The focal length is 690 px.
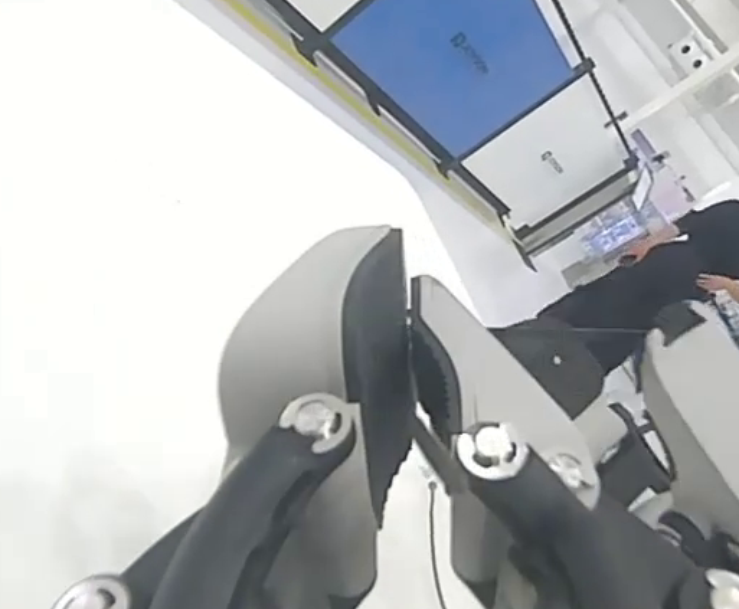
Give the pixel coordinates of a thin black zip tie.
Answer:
[438,544]

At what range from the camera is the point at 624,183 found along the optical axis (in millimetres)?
4445

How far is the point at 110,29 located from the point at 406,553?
13.40 inches

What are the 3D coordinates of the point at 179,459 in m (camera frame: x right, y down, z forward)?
(-0.073, 0.060, 0.260)

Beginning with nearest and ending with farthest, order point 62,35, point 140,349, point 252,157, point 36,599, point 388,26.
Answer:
point 36,599, point 140,349, point 62,35, point 252,157, point 388,26

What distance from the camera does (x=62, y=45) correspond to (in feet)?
1.096

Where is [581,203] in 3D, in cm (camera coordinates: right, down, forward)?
(149.5, -70.8, 454.8)

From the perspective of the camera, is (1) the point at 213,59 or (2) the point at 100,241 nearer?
(2) the point at 100,241

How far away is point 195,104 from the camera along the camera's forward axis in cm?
42.2

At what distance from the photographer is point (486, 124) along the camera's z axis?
351.9 cm

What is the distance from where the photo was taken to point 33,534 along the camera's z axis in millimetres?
198

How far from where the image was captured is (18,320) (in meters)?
0.232

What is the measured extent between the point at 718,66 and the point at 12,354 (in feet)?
17.602

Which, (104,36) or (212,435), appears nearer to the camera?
(212,435)

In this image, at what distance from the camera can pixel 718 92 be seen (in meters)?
4.687

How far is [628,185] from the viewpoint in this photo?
4446mm

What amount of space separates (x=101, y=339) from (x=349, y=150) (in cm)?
41.5

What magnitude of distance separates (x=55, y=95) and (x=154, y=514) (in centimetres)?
19.9
